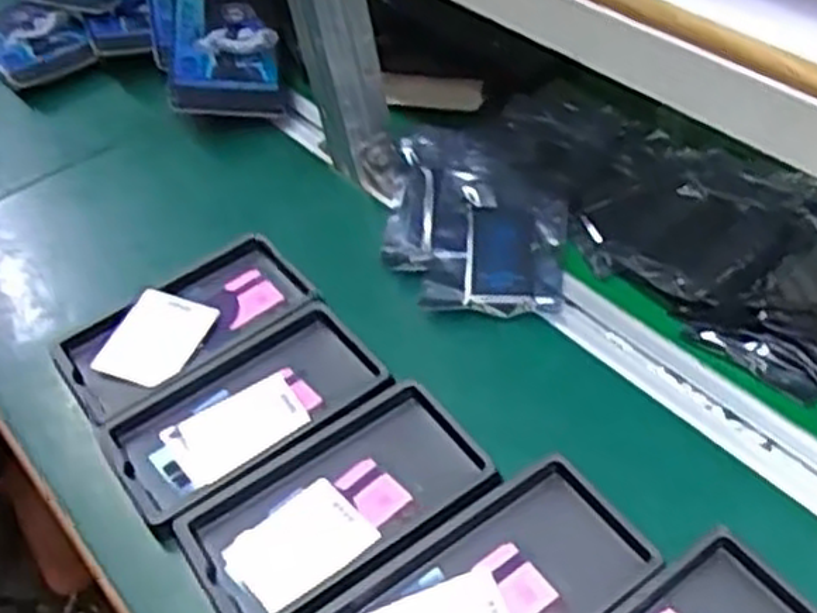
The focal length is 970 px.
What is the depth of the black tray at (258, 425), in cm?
59.5
